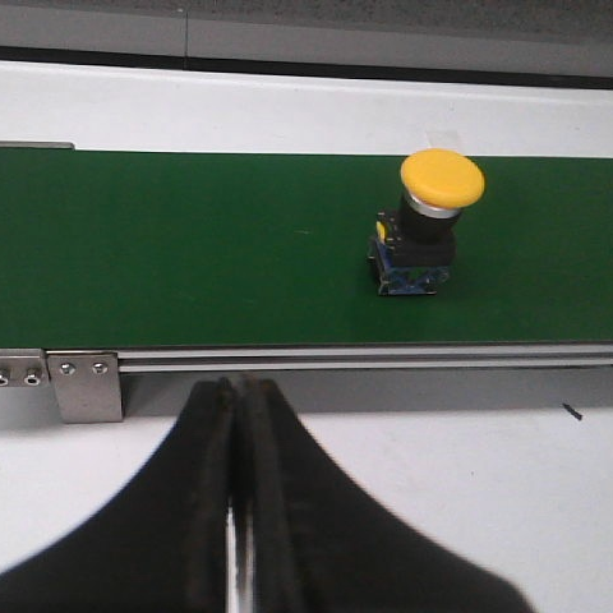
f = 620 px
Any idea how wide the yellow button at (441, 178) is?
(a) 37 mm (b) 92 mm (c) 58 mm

(a)

